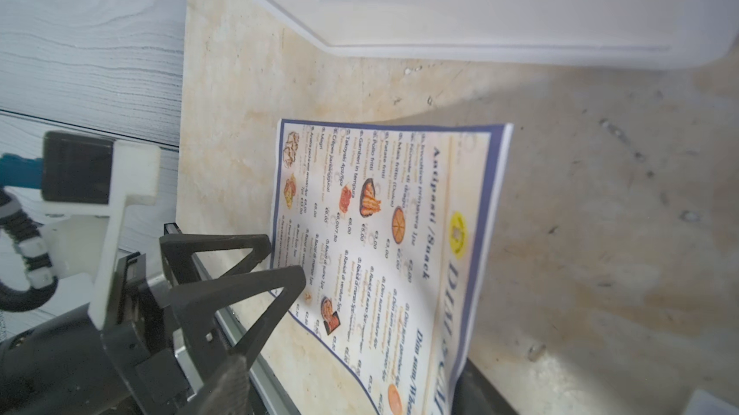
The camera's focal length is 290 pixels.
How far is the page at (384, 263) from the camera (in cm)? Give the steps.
Real size ≈ 13.4 cm
Edges: (374, 409), (395, 127)
Size in pixels = √((395 − 374)² + (409 − 127)²) = 283 px
Distance from the camera = focal length × real size / size in pixels = 290 × 13.4 / 283 = 13.7 cm
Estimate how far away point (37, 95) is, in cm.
37.9
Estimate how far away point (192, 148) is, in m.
0.41
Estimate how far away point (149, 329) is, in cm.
14.8
